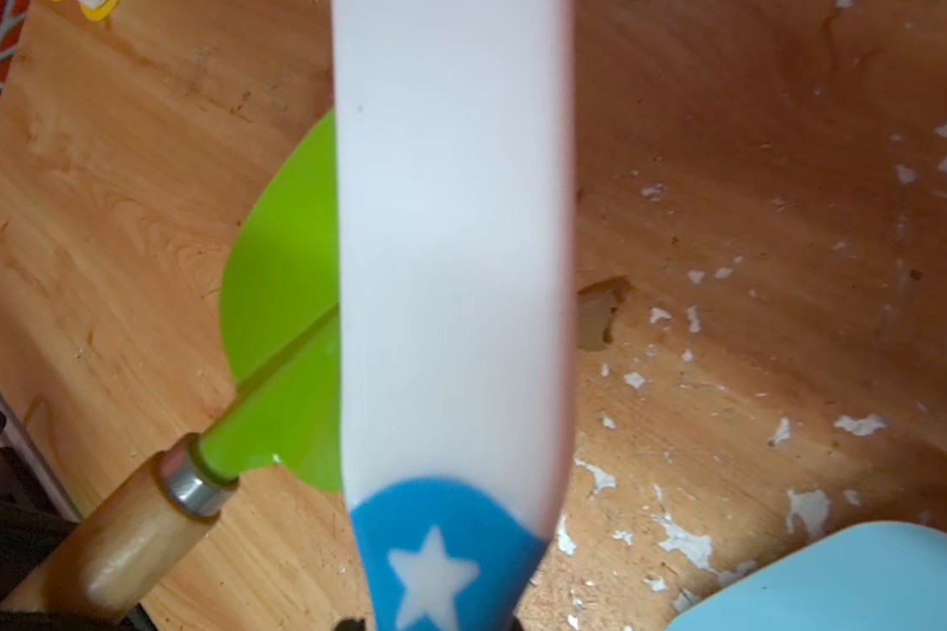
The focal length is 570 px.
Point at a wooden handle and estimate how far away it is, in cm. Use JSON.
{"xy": [131, 540], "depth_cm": 12.8}
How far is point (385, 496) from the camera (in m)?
0.069
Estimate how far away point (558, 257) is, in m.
0.065
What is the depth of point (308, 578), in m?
0.268
